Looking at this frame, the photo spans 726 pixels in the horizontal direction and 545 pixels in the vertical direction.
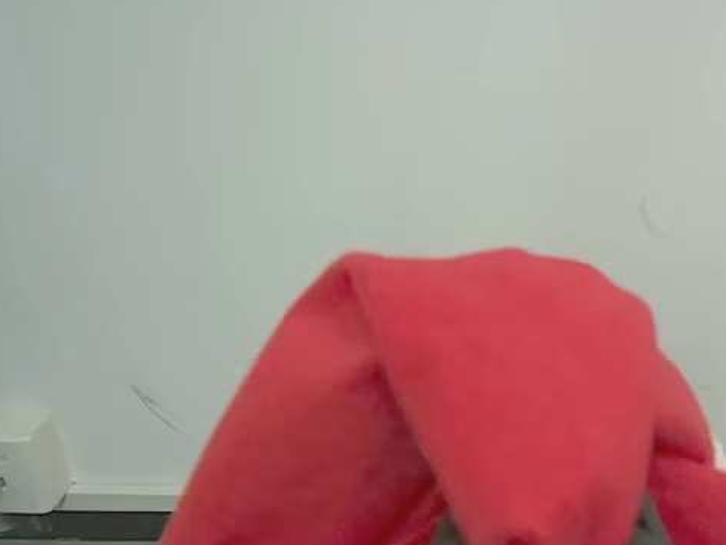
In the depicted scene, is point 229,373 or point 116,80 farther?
point 229,373

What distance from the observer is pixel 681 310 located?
2.113 ft

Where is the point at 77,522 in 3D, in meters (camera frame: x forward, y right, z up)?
(0.843, -0.299, -0.268)

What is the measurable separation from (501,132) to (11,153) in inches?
16.09

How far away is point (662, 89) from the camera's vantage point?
1.884 feet

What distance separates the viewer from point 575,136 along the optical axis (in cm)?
60.3

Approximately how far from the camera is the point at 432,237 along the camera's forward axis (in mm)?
661

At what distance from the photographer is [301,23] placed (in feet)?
2.011

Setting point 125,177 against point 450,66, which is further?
point 125,177

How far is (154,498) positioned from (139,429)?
7.9 centimetres

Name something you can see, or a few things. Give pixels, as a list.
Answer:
- red garment (496, 383)

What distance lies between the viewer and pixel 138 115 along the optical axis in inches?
26.29

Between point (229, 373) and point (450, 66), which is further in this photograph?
point (229, 373)

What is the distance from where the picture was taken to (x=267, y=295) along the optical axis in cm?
71.3

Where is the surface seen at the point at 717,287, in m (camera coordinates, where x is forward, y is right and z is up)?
(0.628, 0.319, -0.010)

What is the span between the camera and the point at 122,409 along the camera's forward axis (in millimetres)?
795

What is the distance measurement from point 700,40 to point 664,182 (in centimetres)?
11.4

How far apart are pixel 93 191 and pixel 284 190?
163 mm
